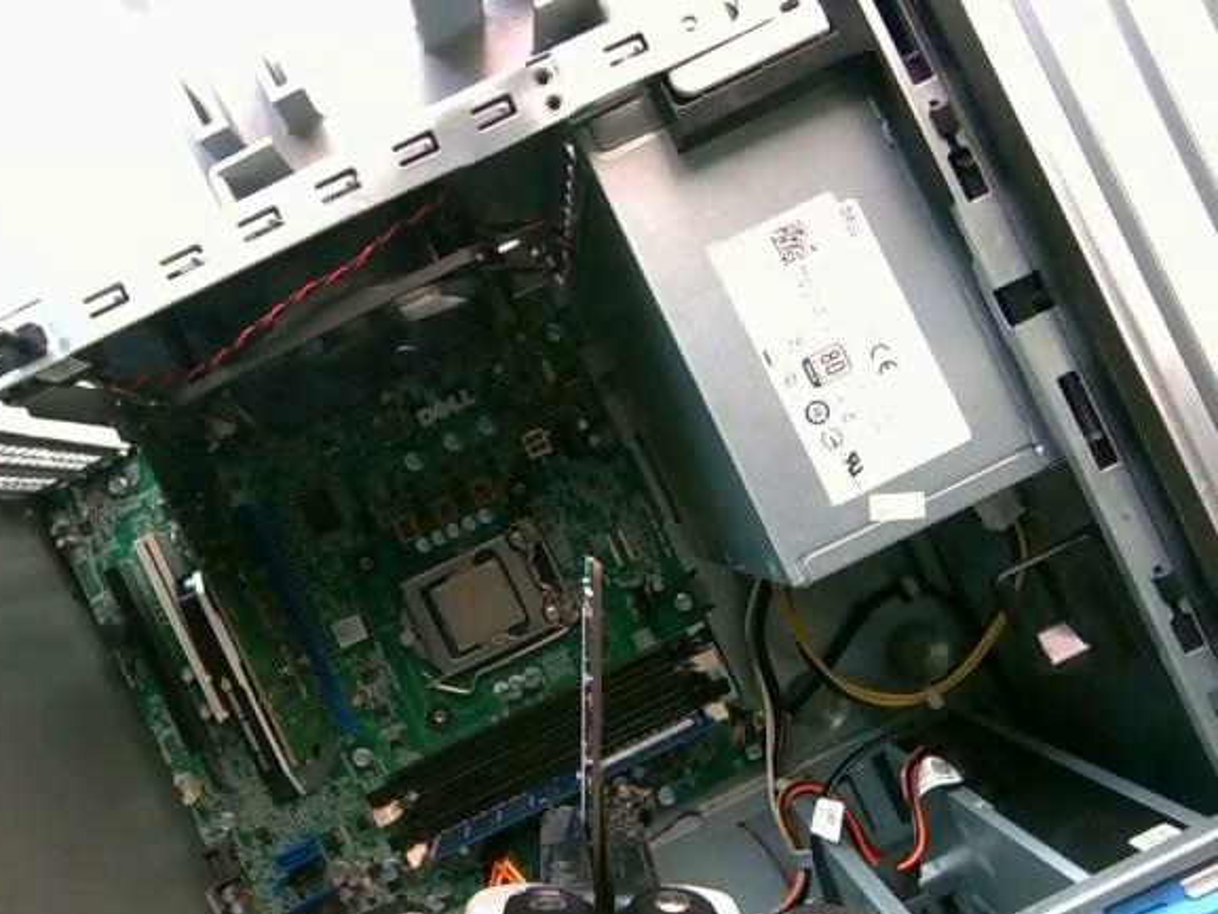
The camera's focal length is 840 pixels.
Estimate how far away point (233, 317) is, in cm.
22.6
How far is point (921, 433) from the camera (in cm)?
22.6
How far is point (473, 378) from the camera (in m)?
0.368
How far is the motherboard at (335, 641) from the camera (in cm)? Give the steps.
Real size ≈ 24.4 cm
Opposite edges: (146, 721), (656, 506)
Size in the image = √((656 - 146)² + (721 - 506)²) = 553 px
Depth = focal length · real size / size in the image = 840 · 24.4 / 553 = 37.1 cm
